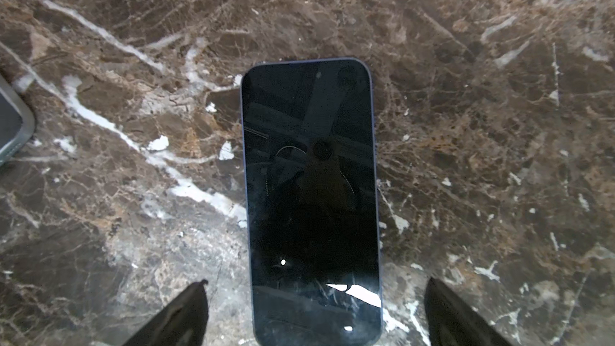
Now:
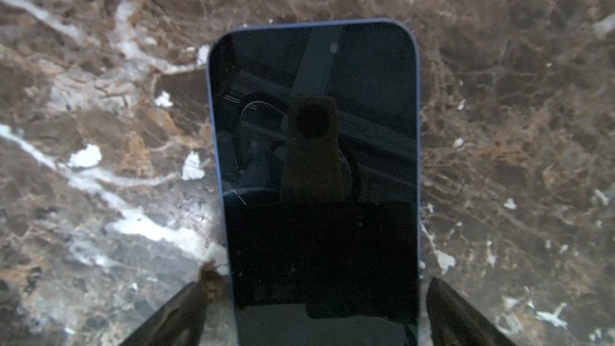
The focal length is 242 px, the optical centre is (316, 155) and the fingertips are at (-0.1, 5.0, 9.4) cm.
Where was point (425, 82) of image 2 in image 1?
[381, 97]
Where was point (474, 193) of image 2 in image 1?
[419, 173]
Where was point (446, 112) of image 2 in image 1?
[396, 117]
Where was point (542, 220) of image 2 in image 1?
[472, 194]
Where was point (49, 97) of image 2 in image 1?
[141, 106]
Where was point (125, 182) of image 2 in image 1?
[182, 161]
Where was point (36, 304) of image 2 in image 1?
[115, 244]
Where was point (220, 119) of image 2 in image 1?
[246, 120]
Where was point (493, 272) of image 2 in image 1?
[437, 233]
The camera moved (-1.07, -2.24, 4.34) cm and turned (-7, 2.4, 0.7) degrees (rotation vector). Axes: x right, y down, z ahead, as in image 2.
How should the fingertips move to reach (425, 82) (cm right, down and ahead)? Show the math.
Match in image 1: (381, 97)
Lens distortion: small
With the camera's turn undone = (381, 97) rotated by (7, -2.4, -0.7) degrees = (372, 65)
Disparity in x = 372 - 425 = -53 px
Pixels from centre = 372 - 316 = 56 px
Depth = (focal length × move right - pixels from centre × move ahead) / disparity = (242 × (-1.07) - 56 × 4.34) / (-53) = (-258.94 - 243.04) / (-53) = -501.98 / (-53) = 9.5 cm
Right of the camera ≈ 4.3 cm
Down from the camera ≈ -2.7 cm
Offset = (right, down, depth) - fingertips = (4.3, -2.7, 9.5) - (-0.1, 5.0, 9.4) = (4.4, -7.7, 0.1) cm
Between the fingers? no
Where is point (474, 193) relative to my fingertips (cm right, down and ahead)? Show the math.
Match in image 1: (419, 173)
Lens distortion: small
With the camera's turn undone = (419, 173) rotated by (7, -2.4, -0.7) degrees = (407, 142)
Disparity in x = 407 - 474 = -67 px
Pixels from centre = 407 - 316 = 91 px
Depth = (focal length × move right - pixels from centre × move ahead) / disparity = (242 × (-1.07) - 91 × 4.34) / (-67) = (-258.94 - 394.94) / (-67) = -653.88 / (-67) = 9.8 cm
Right of the camera = (x - centre x) × depth / focal length = (474 - 316) × 9.8 / 242 = 6.4 cm
Down from the camera = (y - centre y) × depth / focal length = (193 - 155) × 9.8 / 242 = 1.5 cm
Offset = (right, down, depth) - fingertips = (6.4, 1.5, 9.8) - (-0.1, 5.0, 9.4) = (6.5, -3.5, 0.4) cm
Between the fingers? no
